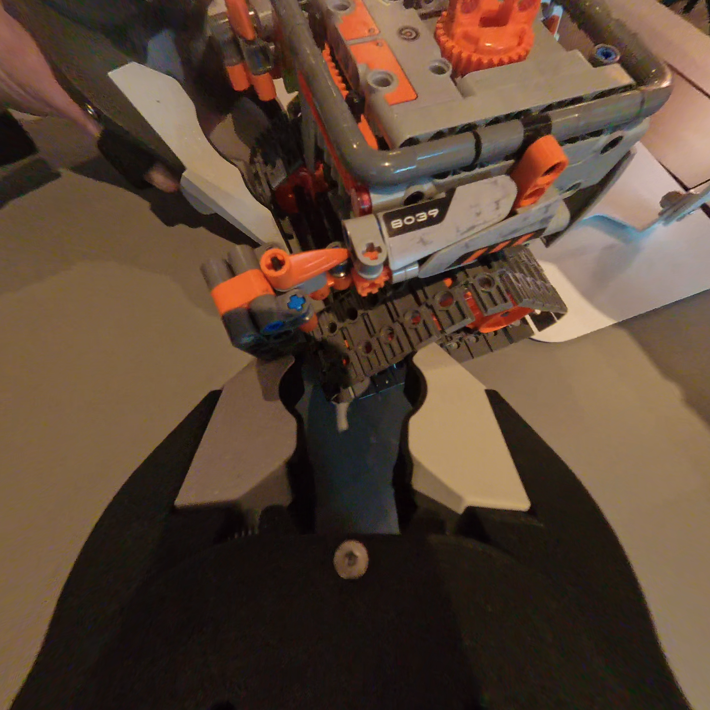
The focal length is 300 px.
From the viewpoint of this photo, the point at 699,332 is 0.18 meters away.
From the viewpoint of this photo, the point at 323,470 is 0.16 meters away.
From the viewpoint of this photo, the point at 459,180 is 0.08 meters away.
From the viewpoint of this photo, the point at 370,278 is 0.08 meters away.
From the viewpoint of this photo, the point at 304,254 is 0.08 meters away.
